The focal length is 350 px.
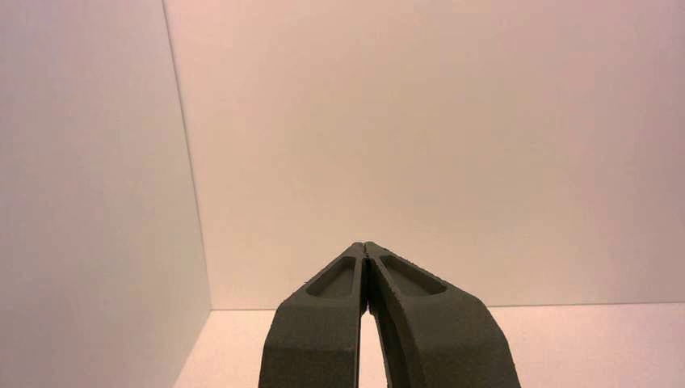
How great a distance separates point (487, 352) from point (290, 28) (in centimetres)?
53.7

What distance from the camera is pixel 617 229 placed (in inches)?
23.87

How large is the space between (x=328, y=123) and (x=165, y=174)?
10.17 inches

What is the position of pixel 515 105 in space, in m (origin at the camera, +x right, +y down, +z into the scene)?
(0.271, -0.140, 0.542)

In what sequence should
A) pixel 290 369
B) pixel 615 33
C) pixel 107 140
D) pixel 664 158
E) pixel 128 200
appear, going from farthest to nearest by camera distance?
pixel 664 158
pixel 615 33
pixel 128 200
pixel 107 140
pixel 290 369

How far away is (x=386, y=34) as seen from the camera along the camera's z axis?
20.26 inches

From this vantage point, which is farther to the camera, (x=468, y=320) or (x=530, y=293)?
(x=530, y=293)

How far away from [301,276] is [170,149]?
0.317 m

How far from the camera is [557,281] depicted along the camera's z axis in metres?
0.645

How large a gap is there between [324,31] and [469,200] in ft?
1.183

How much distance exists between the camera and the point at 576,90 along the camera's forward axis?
0.531 meters

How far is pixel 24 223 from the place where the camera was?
30.7 cm

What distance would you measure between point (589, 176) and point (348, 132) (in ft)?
1.333

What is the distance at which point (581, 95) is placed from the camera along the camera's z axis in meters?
0.534

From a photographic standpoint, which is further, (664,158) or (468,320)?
(664,158)

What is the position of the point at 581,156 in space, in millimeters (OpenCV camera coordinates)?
(390, -64, 565)

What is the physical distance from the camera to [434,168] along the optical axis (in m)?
0.580

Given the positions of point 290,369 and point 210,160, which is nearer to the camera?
point 290,369

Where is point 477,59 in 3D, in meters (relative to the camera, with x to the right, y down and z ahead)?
(0.204, -0.204, 0.522)

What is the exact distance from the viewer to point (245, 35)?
1.711ft

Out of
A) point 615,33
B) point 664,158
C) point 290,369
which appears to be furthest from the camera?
point 664,158

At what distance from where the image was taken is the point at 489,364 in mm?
69

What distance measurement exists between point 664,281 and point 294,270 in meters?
0.683
